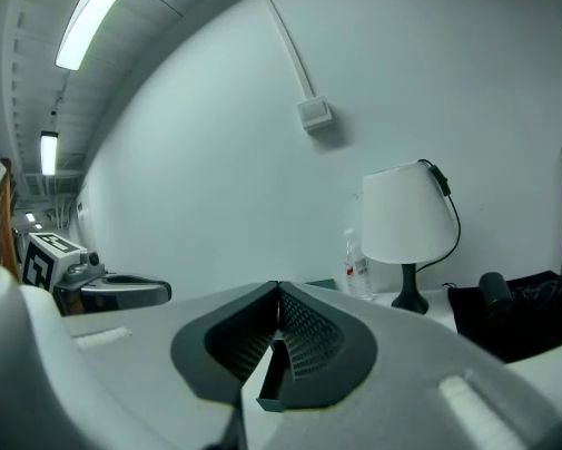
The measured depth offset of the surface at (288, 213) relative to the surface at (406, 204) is 10.9 in.
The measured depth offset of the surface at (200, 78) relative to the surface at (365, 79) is 7.6 in.
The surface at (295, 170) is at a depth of 19.5 in.
